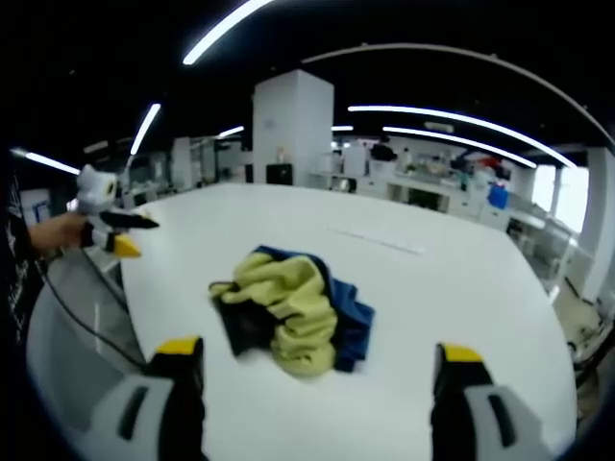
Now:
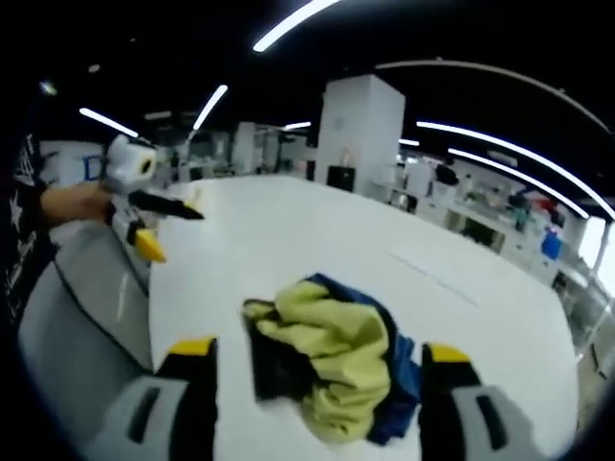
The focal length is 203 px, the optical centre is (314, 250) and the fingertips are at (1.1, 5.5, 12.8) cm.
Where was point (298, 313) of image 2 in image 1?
[250, 276]
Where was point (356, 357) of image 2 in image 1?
[298, 292]
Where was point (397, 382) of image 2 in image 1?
[342, 312]
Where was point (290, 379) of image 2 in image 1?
[255, 329]
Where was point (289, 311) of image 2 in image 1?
[244, 278]
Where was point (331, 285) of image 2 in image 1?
[273, 252]
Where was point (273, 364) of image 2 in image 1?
[239, 320]
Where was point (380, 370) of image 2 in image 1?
[321, 300]
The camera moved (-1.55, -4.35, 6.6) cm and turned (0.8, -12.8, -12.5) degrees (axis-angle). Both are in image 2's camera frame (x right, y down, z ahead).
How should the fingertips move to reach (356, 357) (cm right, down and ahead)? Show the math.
Same point in image 1: (298, 292)
Lens distortion: too large to triangulate
Depth by eye ≈ 16.0 cm
Right of the camera ≈ 3.7 cm
Down from the camera ≈ 9.6 cm
Offset = (right, down, depth) − fingertips = (3.7, 9.6, 16.0) − (1.1, 5.5, 12.8) = (2.6, 4.1, 3.2) cm
Between the fingers? no
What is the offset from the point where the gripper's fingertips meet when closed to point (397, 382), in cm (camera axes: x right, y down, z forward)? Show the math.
Same point in image 1: (342, 312)
Lens distortion: too large to triangulate
Depth by eye ≈ 16.4 cm
Right of the camera ≈ 8.5 cm
Down from the camera ≈ 13.7 cm
Offset = (right, down, depth) − fingertips = (8.5, 13.7, 16.4) − (1.1, 5.5, 12.8) = (7.4, 8.2, 3.6) cm
Between the fingers? no
